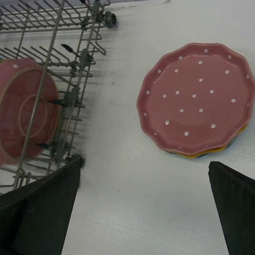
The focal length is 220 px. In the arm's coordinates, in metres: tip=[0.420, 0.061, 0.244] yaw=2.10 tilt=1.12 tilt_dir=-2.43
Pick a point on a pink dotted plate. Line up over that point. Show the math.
Pink dotted plate: pixel (197, 96)
Spot straight below the gripper: (194, 179)
Offset right in the picture ≈ 0.021 m
Offset up in the picture ≈ 0.129 m
Picture right, in the arm's axes = (cos(yaw), sin(yaw)) = (cos(2.10), sin(2.10)) = (-0.505, 0.863)
Picture up, in the arm's axes = (-sin(yaw), cos(yaw)) = (-0.863, -0.505)
Move = offset right × picture right + offset up × picture up = 0.021 × (-0.505, 0.863) + 0.129 × (-0.863, -0.505) = (-0.122, -0.047) m
Goal = tip + move = (0.420, 0.061) + (-0.122, -0.047) = (0.298, 0.014) m
Distance to move = √((-0.122)² + (-0.047)²) = 0.131 m
Lined up before moving (within 0.02 m)? 0.131 ≥ 0.02, so no
